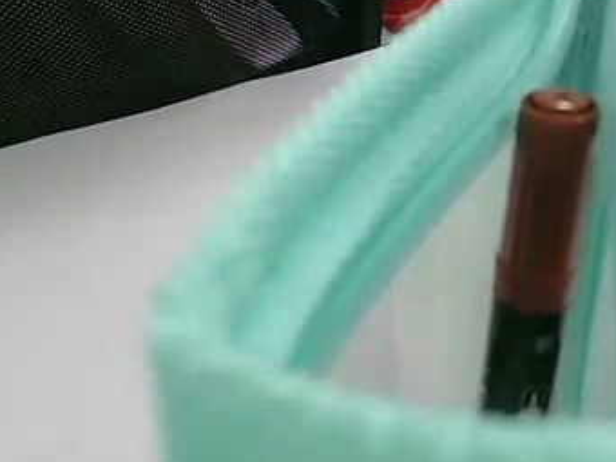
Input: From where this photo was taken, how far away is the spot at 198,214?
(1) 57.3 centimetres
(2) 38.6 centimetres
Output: 2
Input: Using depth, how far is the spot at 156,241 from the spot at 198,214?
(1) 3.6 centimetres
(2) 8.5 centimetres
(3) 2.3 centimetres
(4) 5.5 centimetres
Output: 3
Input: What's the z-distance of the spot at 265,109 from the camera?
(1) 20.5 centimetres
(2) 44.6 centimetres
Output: 2
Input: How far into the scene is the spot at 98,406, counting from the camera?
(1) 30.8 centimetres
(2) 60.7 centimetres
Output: 1
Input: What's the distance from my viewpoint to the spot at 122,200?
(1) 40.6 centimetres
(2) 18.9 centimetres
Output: 1
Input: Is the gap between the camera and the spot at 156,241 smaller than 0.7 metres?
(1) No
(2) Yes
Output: 2
